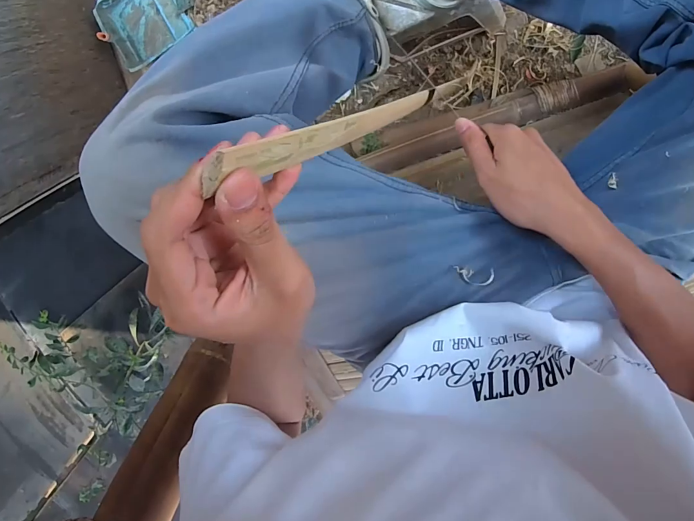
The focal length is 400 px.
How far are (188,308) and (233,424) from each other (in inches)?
7.04

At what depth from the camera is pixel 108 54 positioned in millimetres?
1005

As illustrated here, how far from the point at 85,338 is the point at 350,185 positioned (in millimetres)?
989

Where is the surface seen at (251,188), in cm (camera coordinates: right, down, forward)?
(-3.5, -2.6, 14.0)

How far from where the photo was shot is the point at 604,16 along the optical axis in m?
0.276

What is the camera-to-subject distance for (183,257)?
0.457ft

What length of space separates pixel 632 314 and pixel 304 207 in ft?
0.883

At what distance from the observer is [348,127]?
0.639 feet

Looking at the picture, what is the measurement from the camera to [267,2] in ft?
1.115

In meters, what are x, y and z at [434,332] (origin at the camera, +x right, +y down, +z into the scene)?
(0.067, 0.057, 0.303)

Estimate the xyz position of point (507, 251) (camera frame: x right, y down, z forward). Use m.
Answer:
(0.139, -0.006, 0.324)

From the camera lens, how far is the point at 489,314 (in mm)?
298

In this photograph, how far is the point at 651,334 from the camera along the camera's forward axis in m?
0.247

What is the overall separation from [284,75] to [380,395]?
0.269m

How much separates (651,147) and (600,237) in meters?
0.111

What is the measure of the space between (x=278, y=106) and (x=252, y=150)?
0.611 feet

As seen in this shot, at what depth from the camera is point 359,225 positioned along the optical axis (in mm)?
276

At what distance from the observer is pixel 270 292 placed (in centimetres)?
17.0
